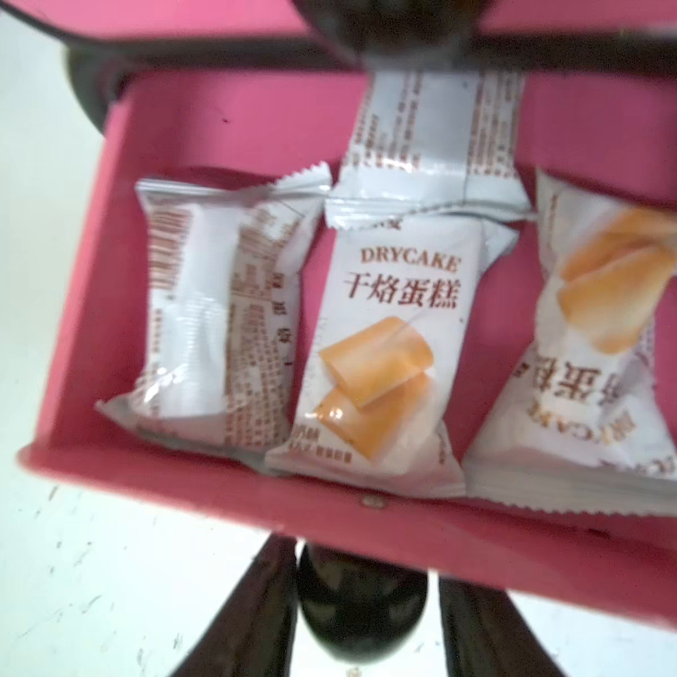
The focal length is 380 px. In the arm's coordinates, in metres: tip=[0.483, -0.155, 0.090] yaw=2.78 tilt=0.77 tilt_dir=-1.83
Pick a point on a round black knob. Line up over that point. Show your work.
Round black knob: at (357, 620)
Going straight down, the gripper lands at: (368, 549)
Offset right in the image ≈ 0.000 m
Offset up in the image ≈ -0.008 m
Image right, in the arm's axes = (cos(yaw), sin(yaw)) = (cos(2.78), sin(2.78)) = (-0.935, 0.354)
Image up, in the arm's axes = (-sin(yaw), cos(yaw)) = (-0.354, -0.935)
Move = offset right × image right + offset up × image up = 0.000 × (-0.935, 0.354) + (-0.008) × (-0.354, -0.935) = (0.003, 0.007) m
Goal = tip + move = (0.483, -0.155) + (0.003, 0.007) = (0.486, -0.148) m
Distance to move = √(0.003² + 0.007²) = 0.008 m
Lined up already (within 0.02 m)? 0.008 < 0.02, so yes
